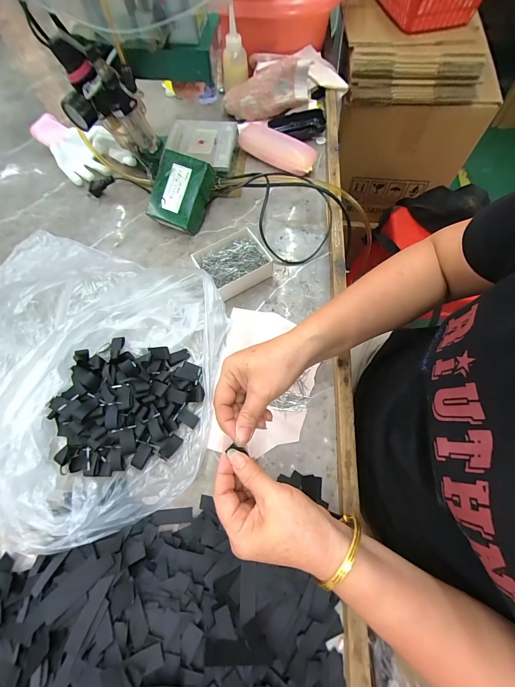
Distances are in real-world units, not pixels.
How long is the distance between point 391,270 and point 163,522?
39.0 cm

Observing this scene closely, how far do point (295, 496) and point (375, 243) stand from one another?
0.654 m

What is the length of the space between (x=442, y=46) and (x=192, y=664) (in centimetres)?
98.2

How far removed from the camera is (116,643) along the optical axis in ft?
0.820

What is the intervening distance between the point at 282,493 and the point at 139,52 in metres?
0.539

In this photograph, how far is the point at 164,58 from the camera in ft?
1.197

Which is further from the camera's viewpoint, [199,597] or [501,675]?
[199,597]

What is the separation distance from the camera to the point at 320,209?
50.8cm

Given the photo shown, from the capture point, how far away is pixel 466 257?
28.1 centimetres

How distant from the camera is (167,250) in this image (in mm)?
483

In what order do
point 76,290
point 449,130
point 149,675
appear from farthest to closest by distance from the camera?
point 449,130 → point 76,290 → point 149,675

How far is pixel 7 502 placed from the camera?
31.0 centimetres

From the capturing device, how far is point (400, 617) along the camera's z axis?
0.210 metres

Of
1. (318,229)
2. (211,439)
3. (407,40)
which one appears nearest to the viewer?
(211,439)

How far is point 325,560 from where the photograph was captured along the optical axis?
214 millimetres

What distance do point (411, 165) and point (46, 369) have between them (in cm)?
87.8

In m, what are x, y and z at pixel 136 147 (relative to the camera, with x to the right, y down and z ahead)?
(-0.201, -0.324, 0.475)

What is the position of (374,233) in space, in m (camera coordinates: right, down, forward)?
(0.306, -0.286, 0.750)

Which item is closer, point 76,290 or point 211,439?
point 211,439

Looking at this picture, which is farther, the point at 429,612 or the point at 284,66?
the point at 284,66

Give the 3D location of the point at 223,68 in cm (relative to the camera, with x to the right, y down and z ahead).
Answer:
(-7.2, -58.3, 61.0)

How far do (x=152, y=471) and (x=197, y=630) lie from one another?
0.159 meters

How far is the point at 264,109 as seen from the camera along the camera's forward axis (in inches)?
21.88
